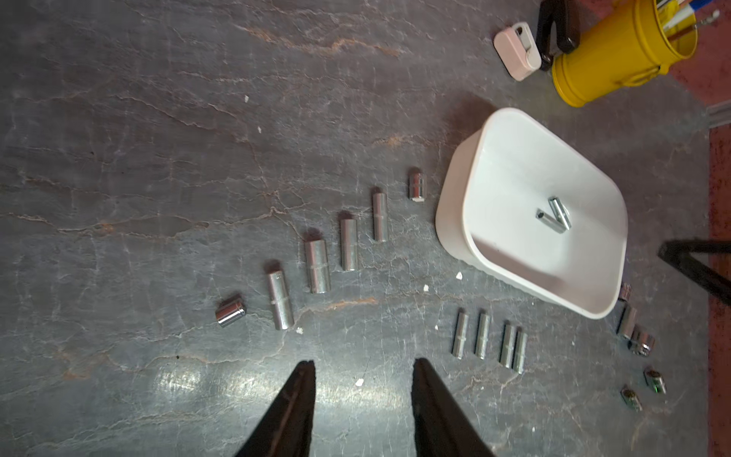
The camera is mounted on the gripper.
If a person has spotted the long silver socket at pixel (316, 253), is looking leftward in the picture the right advice for finding the shorter socket at pixel (508, 335)?
[A] yes
[B] no
[B]

Of the two upright gridlines in a rule-of-thirds overlay, which one, left or right, is closer to the shorter socket at pixel (508, 335)?
[A] right
[B] left
[A]

